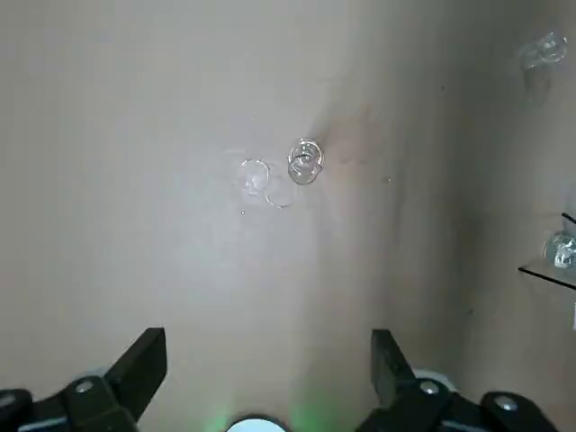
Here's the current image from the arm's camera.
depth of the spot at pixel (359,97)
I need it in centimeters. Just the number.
55.3
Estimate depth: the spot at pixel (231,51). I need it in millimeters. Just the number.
544
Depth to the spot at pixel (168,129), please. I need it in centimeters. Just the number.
57.7
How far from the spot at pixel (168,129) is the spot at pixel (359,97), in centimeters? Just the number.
31.5
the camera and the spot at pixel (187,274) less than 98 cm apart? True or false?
True
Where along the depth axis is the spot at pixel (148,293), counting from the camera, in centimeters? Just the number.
65.0
